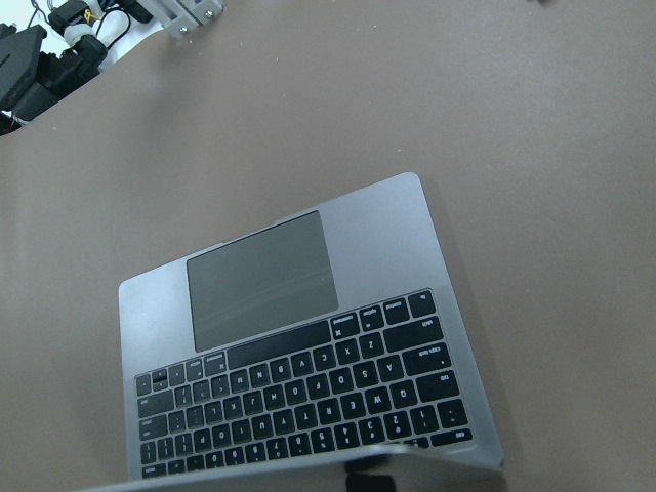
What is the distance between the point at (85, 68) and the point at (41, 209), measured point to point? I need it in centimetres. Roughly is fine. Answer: 22 cm
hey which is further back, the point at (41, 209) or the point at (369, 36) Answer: the point at (41, 209)
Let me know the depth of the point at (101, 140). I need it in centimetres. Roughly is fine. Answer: 53 cm
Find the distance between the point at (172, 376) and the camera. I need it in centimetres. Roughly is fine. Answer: 41 cm
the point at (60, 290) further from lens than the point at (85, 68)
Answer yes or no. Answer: no
